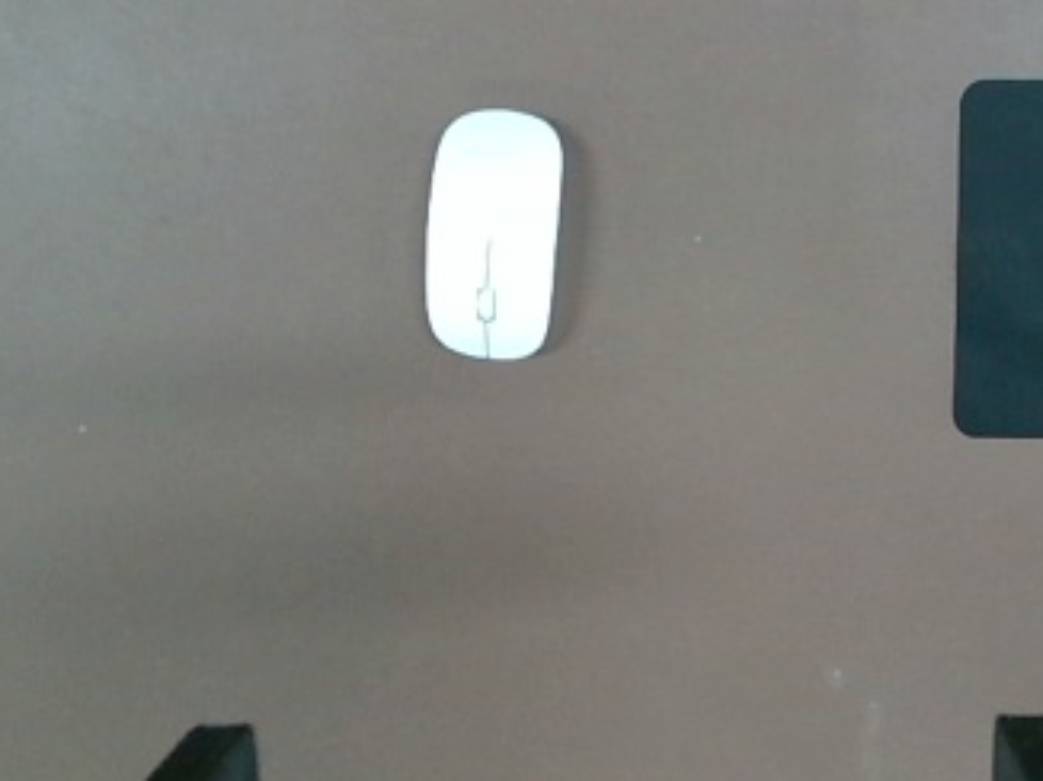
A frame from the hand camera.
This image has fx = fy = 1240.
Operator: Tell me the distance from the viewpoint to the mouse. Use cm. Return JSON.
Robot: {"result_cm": 55.8}
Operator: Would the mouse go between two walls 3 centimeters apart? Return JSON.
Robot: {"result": false}
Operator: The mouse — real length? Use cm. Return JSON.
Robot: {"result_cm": 11.3}
